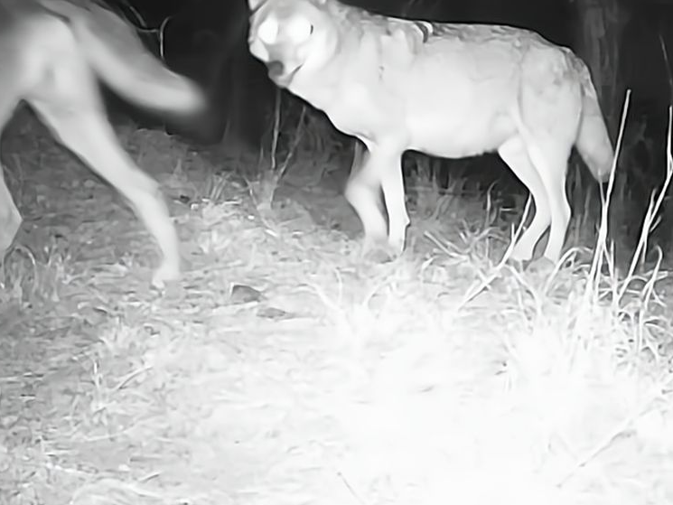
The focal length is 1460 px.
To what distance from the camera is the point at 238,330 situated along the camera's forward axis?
92.9 inches

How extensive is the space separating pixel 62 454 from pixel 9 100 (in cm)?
76

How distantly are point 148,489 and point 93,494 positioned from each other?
72 millimetres

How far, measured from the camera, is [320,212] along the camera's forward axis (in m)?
2.92

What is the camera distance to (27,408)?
2115 millimetres

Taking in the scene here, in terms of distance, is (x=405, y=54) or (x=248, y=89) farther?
(x=248, y=89)

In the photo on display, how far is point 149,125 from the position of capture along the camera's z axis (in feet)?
9.88

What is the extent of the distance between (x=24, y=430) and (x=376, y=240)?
2.89ft

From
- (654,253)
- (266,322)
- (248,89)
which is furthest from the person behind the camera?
(248,89)

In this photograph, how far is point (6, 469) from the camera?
1.96m

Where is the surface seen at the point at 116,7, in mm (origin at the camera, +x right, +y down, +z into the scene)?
(-493, -547, 3224)

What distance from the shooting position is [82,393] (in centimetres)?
216

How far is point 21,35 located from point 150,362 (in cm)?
64

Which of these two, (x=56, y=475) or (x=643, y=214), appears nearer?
(x=56, y=475)

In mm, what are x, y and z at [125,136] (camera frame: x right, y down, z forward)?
(-429, -235, 2936)

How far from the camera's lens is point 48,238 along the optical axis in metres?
2.67

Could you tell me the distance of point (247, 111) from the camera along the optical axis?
10.9ft

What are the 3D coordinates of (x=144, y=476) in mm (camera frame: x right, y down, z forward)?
(-259, 301, 1958)

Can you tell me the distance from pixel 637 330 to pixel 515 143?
62cm

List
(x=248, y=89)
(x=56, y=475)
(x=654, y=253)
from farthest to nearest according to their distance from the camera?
1. (x=248, y=89)
2. (x=654, y=253)
3. (x=56, y=475)

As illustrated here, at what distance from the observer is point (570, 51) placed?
2.83 m

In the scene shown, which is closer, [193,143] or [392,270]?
[392,270]

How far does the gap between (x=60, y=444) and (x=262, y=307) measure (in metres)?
0.52
